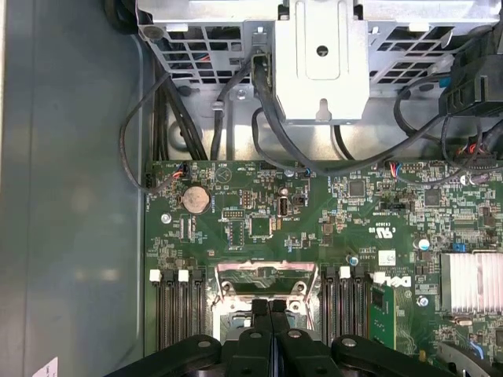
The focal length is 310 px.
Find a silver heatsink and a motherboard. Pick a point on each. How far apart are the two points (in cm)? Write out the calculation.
Silver heatsink: pixel (472, 276), depth ≈ 22.4 cm
Motherboard: pixel (376, 257), depth ≈ 23.6 cm
Offset across the image ≈ 6.7 cm
Depth offset = 23.6 - 22.4 = 1.2 cm
Distance = √(offset across the image² + depth offset²) = √(6.7² + 1.2²) = 6.8 cm
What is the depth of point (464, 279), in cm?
22.3
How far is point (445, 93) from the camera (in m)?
0.194
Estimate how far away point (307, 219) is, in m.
0.237
